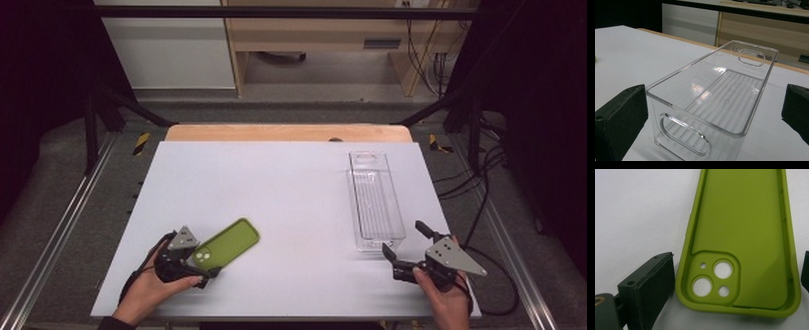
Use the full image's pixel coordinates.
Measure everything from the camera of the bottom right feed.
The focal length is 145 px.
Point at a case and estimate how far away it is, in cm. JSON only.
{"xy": [741, 236], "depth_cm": 11.4}
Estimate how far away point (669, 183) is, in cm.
13.4
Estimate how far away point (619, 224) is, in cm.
11.5
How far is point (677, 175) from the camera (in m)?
0.139
